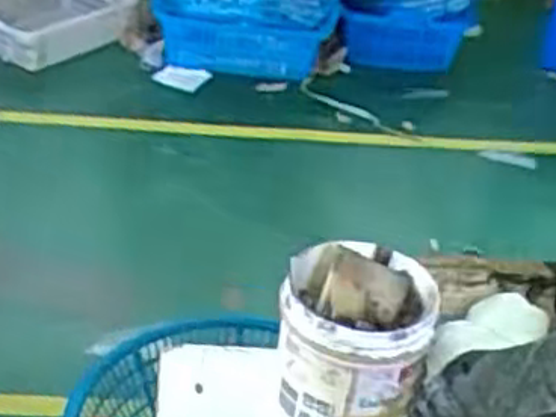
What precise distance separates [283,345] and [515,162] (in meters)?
2.235

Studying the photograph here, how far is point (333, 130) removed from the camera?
2667 millimetres

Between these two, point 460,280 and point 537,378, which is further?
point 460,280

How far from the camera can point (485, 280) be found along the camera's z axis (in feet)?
2.114

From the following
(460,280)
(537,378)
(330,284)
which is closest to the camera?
(537,378)

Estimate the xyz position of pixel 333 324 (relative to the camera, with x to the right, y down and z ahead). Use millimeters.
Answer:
(32, 67, 543)

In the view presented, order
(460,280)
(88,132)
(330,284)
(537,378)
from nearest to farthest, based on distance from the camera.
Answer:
1. (537,378)
2. (330,284)
3. (460,280)
4. (88,132)

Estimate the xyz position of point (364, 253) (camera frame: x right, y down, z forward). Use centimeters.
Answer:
(5.5, 2.8, 59.9)

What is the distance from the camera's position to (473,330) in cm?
60.2

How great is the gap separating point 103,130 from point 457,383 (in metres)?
2.206

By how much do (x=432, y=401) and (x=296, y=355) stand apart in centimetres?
8.4

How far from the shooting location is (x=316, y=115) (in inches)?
108.55

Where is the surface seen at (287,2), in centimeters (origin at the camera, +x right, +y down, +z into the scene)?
(2.8, -62.5, 288.3)

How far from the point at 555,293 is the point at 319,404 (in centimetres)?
19.0

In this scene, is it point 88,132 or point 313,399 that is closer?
point 313,399

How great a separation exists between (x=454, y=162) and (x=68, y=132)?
1.082 meters

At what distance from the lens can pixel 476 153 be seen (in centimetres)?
262.1

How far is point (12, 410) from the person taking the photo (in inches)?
63.59

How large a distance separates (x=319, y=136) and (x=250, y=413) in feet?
6.840

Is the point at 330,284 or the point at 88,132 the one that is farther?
the point at 88,132

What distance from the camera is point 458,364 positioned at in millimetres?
555

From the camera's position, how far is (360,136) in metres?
2.656

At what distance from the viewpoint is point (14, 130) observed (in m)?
2.668
